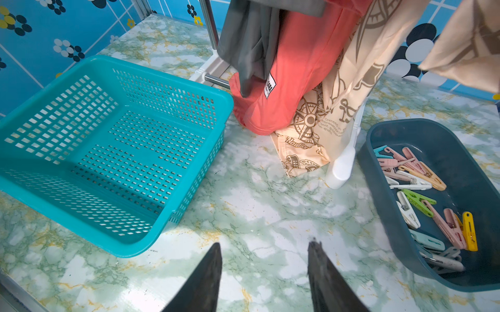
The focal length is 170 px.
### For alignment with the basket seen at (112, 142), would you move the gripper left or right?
left

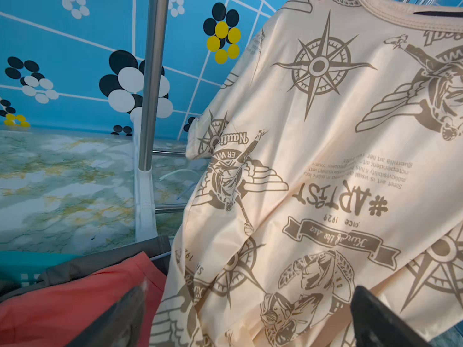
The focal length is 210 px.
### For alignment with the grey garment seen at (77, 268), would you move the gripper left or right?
left

